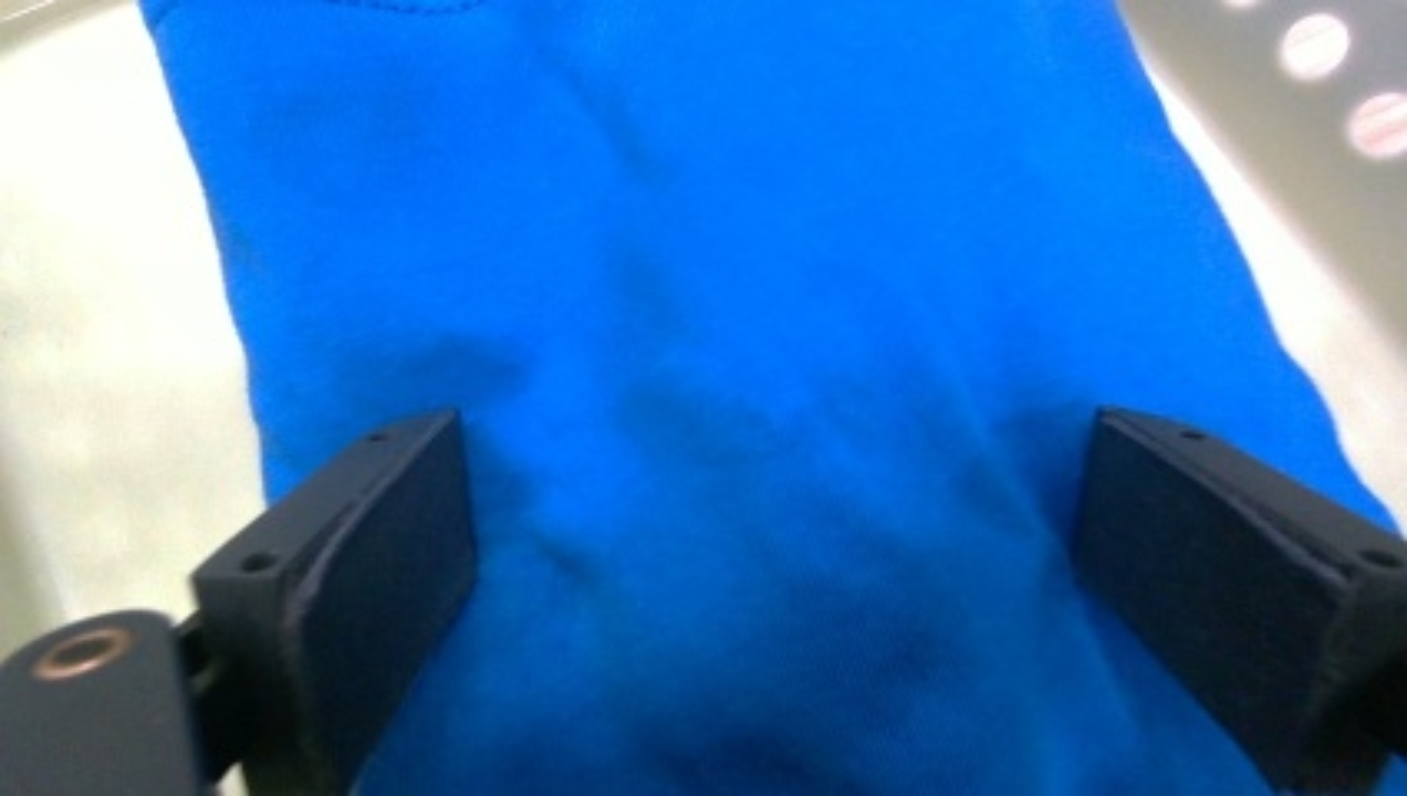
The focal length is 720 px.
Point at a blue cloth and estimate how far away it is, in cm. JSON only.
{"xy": [778, 250], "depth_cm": 8.4}
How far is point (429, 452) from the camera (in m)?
0.08
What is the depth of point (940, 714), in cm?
8.0
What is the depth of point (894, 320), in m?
0.08
